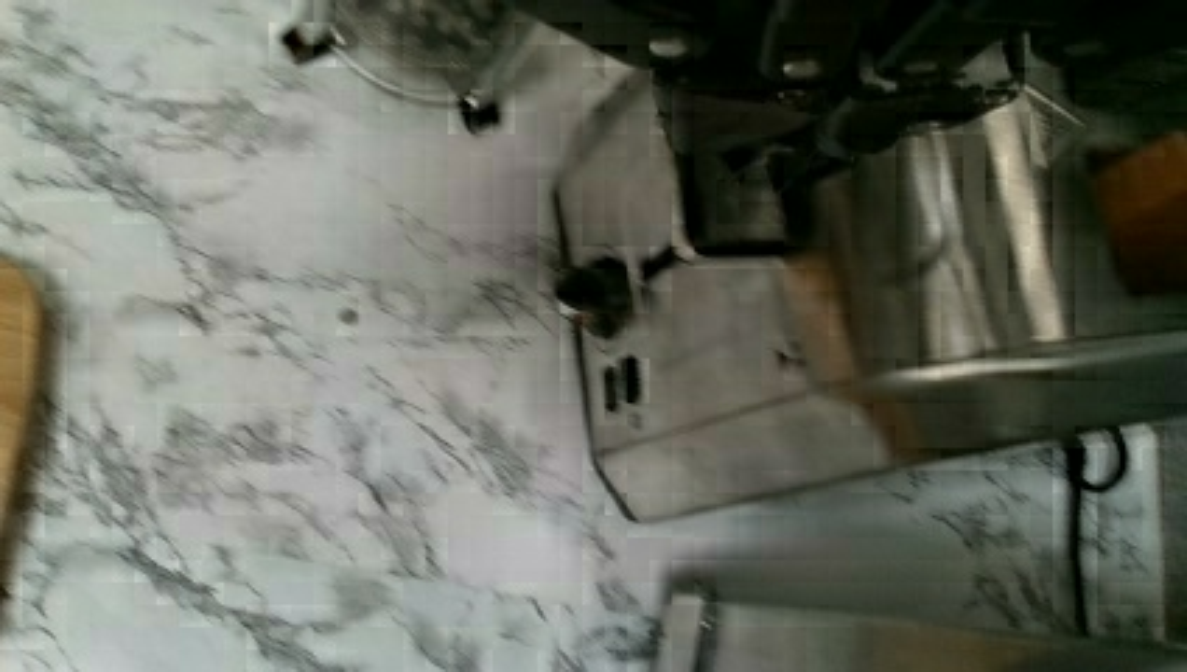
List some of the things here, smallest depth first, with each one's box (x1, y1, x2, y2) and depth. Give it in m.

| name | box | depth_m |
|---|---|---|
| orange object | [1095, 134, 1187, 294] | 0.192 |
| silver metal appliance | [557, 76, 1187, 521] | 0.197 |
| silver espresso machine | [529, 0, 1187, 521] | 0.212 |
| wooden cutting board | [0, 260, 42, 532] | 0.259 |

